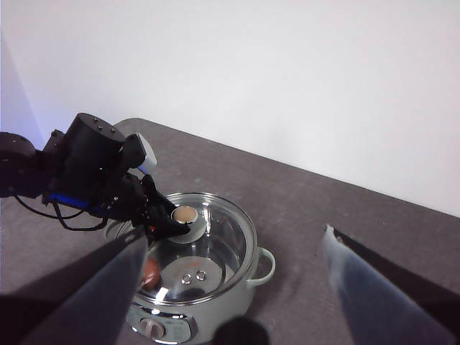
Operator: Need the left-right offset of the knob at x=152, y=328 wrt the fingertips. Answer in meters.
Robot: Best guess: 0.118 meters to the left.
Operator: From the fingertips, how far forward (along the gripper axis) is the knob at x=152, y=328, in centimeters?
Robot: About 23.6 centimeters along the axis.
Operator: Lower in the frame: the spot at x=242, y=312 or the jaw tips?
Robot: The spot at x=242, y=312 is lower in the frame.
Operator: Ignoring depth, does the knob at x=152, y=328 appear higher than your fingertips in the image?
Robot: No.
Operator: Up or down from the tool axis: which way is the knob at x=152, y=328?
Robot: It's down.
